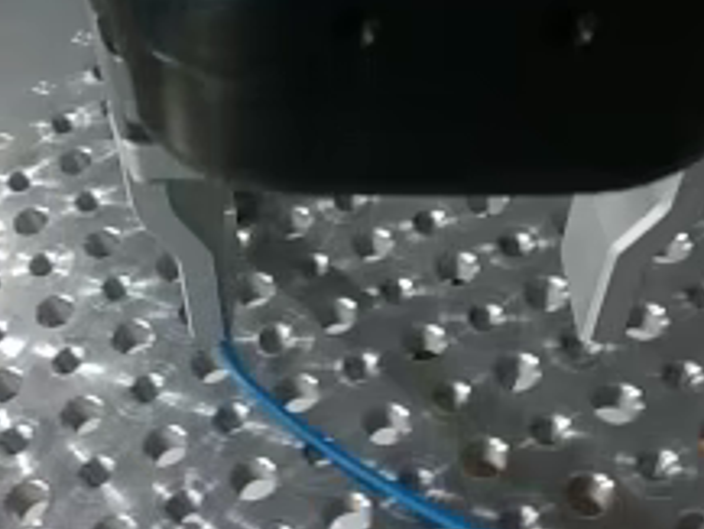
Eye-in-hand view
Report the depth value at the surface at column 433, row 439. Tell me briefly.
It's 194 mm away.
What's the distance from my viewpoint to the surface at column 238, row 420? Tell me briefly.
That's 200 mm.
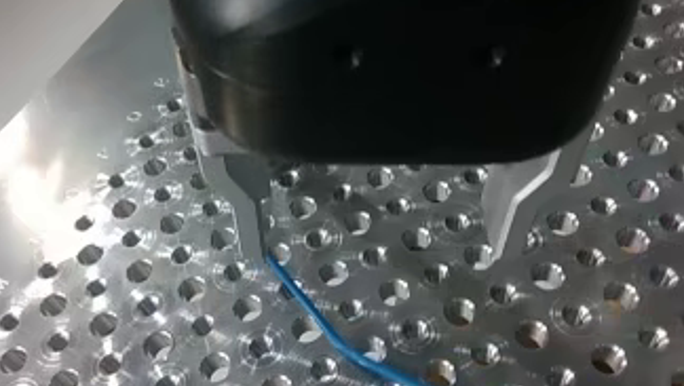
Report the depth value at the surface at column 674, row 260. Tell me briefly.
It's 188 mm away.
What's the distance from my viewpoint to the surface at column 317, row 233? Tell me briefly.
That's 209 mm.
